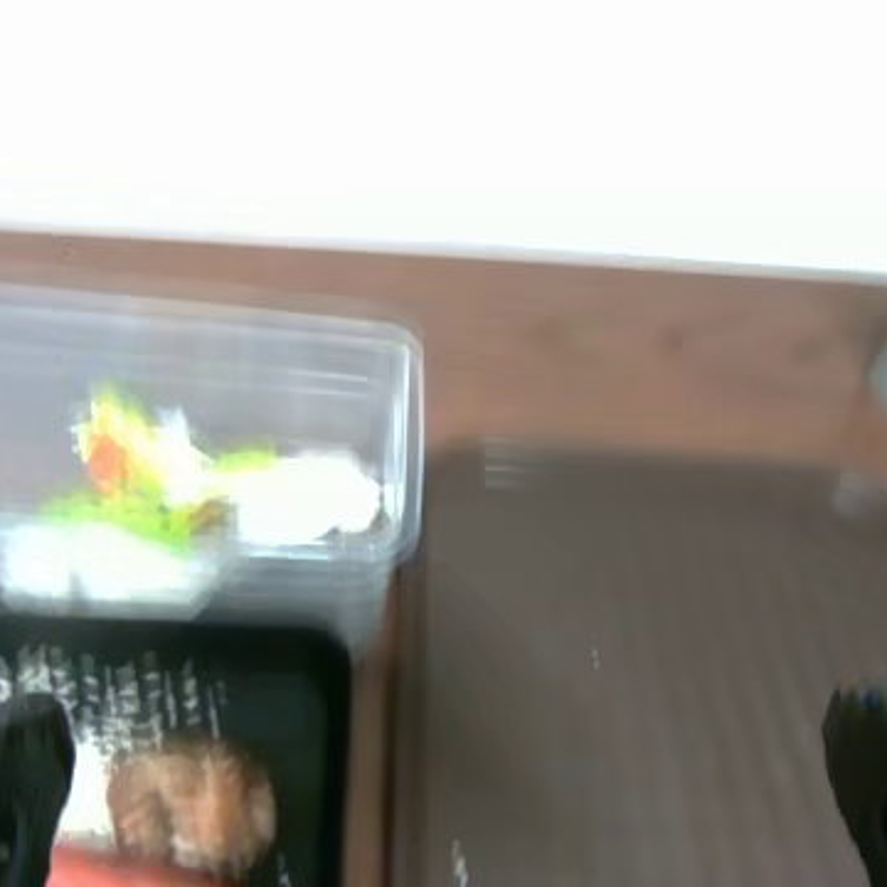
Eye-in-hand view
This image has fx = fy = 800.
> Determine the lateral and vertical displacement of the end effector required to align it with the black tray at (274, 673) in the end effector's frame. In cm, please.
Left: 7.9 cm, down: 17.8 cm.
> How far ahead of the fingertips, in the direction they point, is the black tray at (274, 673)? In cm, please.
20.6 cm.
